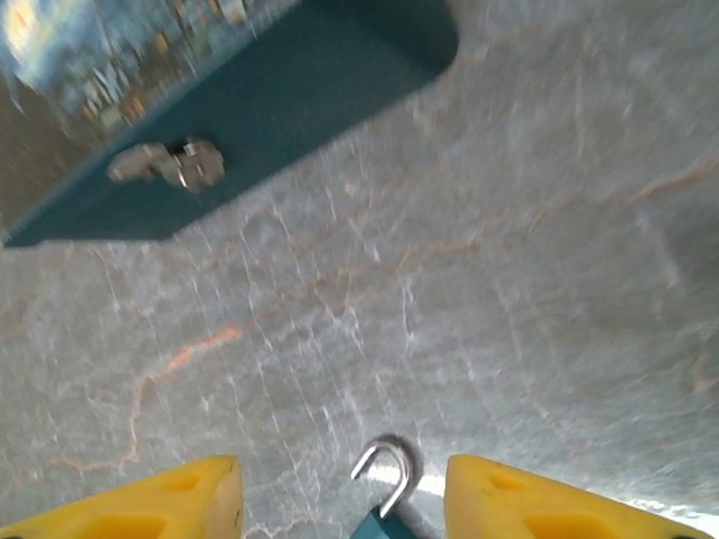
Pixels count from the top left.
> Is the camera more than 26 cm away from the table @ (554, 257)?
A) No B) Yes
A) No
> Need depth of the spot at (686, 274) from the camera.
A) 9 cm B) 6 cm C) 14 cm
C) 14 cm
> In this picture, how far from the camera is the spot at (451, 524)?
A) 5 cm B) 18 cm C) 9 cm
C) 9 cm
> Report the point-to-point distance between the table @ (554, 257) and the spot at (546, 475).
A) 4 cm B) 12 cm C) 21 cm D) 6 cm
D) 6 cm
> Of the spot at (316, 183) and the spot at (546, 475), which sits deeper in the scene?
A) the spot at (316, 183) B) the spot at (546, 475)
A) the spot at (316, 183)
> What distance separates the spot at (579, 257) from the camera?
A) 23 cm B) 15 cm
B) 15 cm
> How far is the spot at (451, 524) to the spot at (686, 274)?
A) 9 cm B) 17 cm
A) 9 cm
